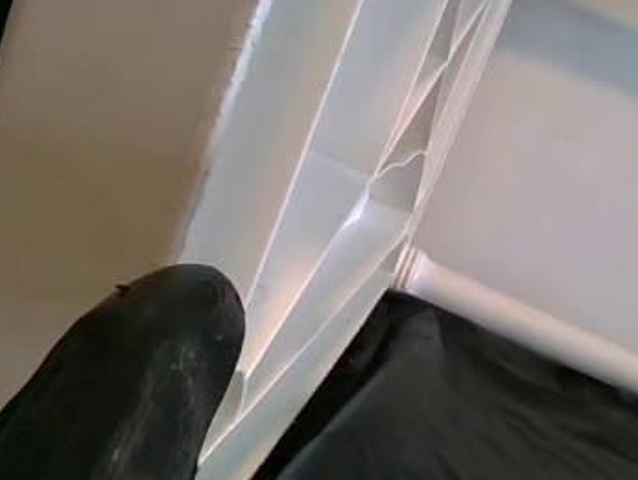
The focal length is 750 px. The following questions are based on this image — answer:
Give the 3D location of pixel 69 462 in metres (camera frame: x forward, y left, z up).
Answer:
(0.063, 0.020, -0.018)

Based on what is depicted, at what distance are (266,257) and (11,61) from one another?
64mm

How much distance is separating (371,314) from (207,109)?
45.3 cm

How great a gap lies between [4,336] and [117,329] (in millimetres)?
52

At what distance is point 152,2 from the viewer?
0.349 feet

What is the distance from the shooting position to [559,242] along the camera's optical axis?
58.9 centimetres

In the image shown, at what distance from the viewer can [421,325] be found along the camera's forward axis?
0.53 meters

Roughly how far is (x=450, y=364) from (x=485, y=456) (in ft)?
0.33

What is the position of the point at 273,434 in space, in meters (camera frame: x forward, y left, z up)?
(0.323, 0.019, -0.083)

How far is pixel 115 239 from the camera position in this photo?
11.4 centimetres

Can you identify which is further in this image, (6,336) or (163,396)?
(6,336)

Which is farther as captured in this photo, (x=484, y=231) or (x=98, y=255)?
(x=484, y=231)

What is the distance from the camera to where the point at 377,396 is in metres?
0.39

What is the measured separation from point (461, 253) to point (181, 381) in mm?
536

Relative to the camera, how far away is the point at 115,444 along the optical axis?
0.07m

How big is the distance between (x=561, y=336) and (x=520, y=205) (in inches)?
4.69

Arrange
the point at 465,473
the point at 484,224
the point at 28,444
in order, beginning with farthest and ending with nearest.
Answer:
the point at 484,224 → the point at 465,473 → the point at 28,444

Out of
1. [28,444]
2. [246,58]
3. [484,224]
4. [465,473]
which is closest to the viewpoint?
[28,444]

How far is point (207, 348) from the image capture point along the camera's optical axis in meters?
0.09

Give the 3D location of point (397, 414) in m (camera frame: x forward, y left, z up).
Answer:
(0.382, -0.041, -0.089)

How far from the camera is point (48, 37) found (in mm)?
110

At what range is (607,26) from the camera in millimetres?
548
